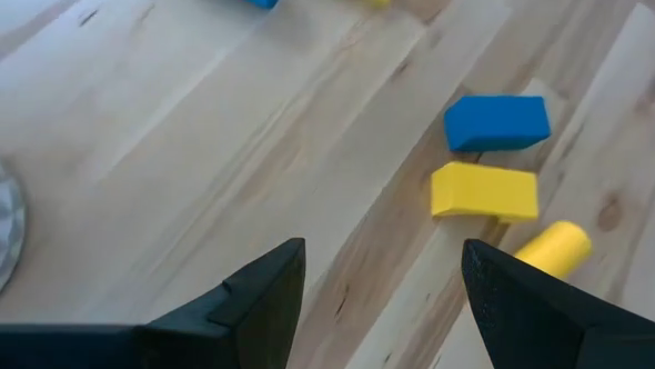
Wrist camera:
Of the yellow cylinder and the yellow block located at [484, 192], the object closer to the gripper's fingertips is the yellow block.
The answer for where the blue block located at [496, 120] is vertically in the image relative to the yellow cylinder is up.
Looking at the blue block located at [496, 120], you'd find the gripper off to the left in this shot.
